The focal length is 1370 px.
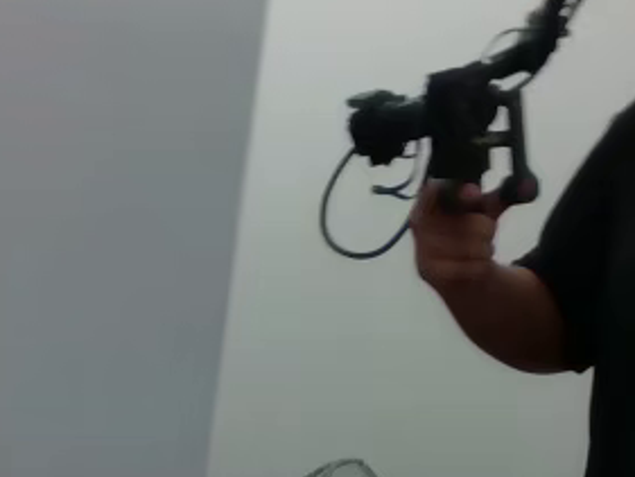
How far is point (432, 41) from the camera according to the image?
303.6cm

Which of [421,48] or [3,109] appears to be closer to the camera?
[3,109]

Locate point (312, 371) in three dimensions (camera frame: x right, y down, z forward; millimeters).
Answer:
(-8, 268, 2759)

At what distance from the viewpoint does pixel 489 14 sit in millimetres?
3065

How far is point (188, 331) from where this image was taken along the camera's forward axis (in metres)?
0.867

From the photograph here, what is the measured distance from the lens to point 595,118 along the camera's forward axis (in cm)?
295.9

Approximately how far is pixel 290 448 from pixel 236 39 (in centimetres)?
189.3

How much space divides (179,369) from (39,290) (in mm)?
103

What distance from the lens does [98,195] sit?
0.878 meters

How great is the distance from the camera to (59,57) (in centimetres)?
89.4

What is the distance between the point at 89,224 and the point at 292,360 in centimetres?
191.1

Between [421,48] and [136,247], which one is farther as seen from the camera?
[421,48]

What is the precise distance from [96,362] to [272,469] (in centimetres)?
188.4

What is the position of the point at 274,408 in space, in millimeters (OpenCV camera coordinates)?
(-84, 339, 2735)

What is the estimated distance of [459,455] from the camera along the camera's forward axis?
9.002 ft

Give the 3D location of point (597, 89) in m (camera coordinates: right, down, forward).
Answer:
(0.578, -0.306, 2.972)

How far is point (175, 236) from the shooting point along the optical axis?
87.6 cm

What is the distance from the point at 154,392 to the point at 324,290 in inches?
77.07

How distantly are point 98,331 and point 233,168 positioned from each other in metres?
0.136

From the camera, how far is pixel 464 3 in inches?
120.62
